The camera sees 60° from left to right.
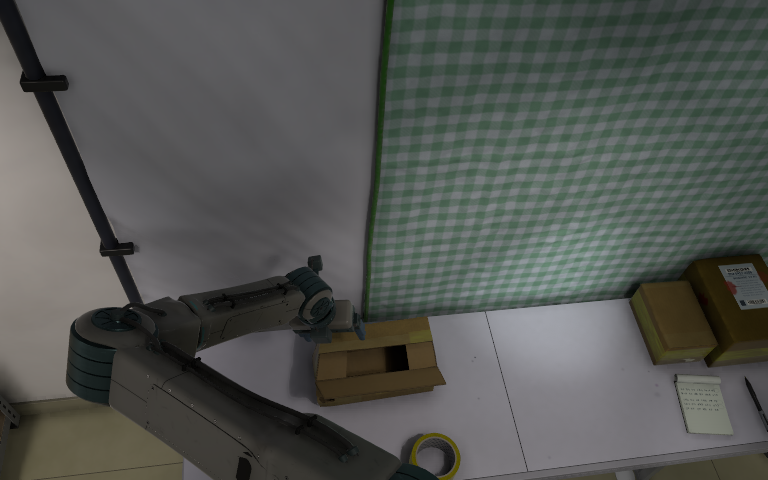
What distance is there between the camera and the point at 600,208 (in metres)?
1.352

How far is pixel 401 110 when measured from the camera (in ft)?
3.468

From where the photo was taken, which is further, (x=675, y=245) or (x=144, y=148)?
(x=675, y=245)

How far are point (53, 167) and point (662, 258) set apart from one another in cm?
133.1

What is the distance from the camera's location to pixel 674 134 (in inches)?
47.41

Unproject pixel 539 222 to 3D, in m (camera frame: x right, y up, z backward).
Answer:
(0.319, 0.036, -1.360)

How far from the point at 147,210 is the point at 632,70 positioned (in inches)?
33.52

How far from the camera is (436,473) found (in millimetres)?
1349

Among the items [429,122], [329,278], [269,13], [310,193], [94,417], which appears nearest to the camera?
[269,13]

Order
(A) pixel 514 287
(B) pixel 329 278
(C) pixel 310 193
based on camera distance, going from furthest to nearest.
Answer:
(A) pixel 514 287 > (B) pixel 329 278 > (C) pixel 310 193

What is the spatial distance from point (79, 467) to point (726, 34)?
6.670 feet

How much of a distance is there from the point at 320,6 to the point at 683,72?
60.6 cm

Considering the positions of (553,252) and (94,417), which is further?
(94,417)

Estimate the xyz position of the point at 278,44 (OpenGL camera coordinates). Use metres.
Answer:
(-0.149, 0.276, -0.936)

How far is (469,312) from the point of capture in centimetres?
163.8

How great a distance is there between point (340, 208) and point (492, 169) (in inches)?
11.47

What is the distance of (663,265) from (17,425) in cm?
194.4

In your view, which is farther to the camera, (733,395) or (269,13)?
(733,395)

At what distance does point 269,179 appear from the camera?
1170 mm

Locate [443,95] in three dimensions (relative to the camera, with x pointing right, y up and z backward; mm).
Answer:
(94, 228, -1045)

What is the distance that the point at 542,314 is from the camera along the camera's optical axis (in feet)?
5.221

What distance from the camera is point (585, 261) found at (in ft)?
4.994

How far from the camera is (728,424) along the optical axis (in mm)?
1448
